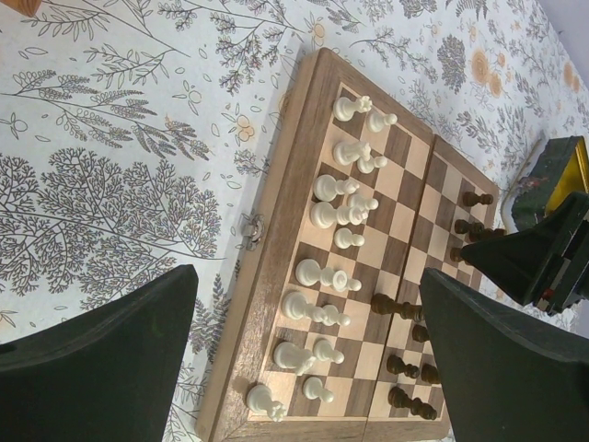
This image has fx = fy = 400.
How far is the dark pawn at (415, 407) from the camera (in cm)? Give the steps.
Actual size ≈ 4.2 cm
Edge pixels: (390, 393), (435, 419)
Size in pixels = √((435 - 390)² + (419 - 393)²) = 52 px
Distance = focal length · actual size / size in pixels = 400 · 4.2 / 52 = 32.3 cm
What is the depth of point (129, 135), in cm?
23.1
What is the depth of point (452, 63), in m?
0.44
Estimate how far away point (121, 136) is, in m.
0.23
